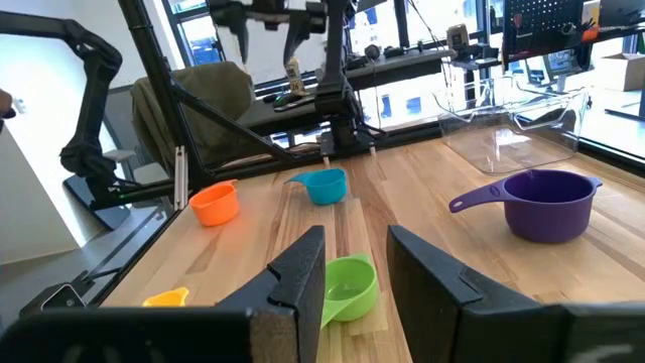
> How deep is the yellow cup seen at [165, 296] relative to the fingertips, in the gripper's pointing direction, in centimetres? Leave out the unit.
20.6
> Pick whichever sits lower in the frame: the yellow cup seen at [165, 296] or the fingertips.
the yellow cup seen at [165, 296]
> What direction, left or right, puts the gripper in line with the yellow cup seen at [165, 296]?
left
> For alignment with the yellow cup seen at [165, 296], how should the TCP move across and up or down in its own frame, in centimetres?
19.8 to the left / 19.8 down
